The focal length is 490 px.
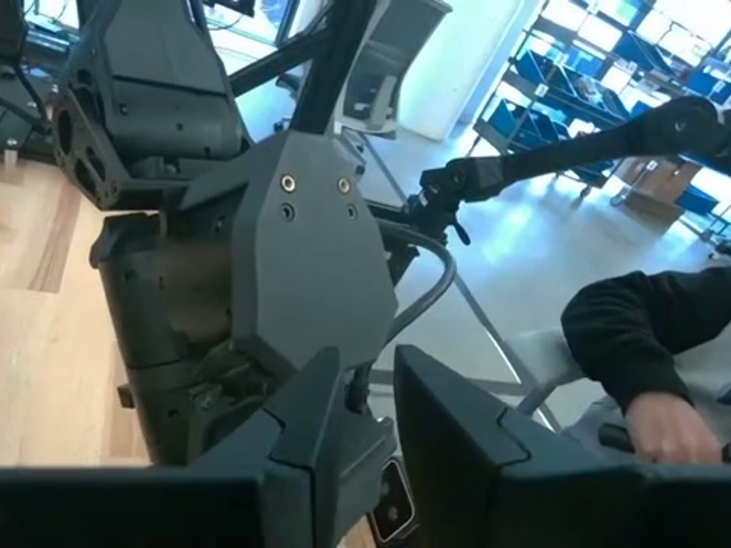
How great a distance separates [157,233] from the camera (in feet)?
0.653

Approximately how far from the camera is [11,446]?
28.3 cm

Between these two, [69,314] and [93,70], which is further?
[69,314]

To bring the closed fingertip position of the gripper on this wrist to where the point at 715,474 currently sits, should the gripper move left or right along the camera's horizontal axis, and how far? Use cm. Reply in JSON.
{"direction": "right", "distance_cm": 2.4}

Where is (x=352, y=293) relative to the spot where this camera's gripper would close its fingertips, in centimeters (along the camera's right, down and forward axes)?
(-0.6, -1.4, 5.6)

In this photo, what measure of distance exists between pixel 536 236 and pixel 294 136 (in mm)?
3733

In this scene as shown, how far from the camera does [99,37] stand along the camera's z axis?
0.627 ft

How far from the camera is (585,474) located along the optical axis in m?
0.043

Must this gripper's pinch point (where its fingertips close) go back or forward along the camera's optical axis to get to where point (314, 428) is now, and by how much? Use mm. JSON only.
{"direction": "back", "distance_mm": 43}

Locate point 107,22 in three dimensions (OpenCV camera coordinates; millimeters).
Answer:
(-107, -104, 195)

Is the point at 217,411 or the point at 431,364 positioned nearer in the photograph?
the point at 431,364

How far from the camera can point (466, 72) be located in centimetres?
396.7

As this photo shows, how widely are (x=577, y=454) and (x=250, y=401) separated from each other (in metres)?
0.158

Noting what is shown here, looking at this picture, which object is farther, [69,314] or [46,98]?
[46,98]

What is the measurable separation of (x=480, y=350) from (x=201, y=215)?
6.901ft

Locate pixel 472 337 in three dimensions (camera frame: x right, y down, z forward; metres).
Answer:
(0.471, 0.281, 2.229)

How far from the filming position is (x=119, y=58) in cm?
19.4

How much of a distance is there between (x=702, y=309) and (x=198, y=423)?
73.4 centimetres

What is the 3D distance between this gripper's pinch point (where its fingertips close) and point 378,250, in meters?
0.074

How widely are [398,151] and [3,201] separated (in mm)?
3407

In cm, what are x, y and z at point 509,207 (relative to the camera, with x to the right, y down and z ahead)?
(111.9, -51.9, 396.9)

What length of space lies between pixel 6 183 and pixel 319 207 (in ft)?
1.548

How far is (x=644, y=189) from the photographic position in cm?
480.7

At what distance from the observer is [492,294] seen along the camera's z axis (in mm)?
2656

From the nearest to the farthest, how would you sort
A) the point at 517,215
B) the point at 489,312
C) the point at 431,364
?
1. the point at 431,364
2. the point at 489,312
3. the point at 517,215

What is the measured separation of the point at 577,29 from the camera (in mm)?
4103

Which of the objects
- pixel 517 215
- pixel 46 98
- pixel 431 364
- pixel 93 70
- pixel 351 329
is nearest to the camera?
pixel 431 364
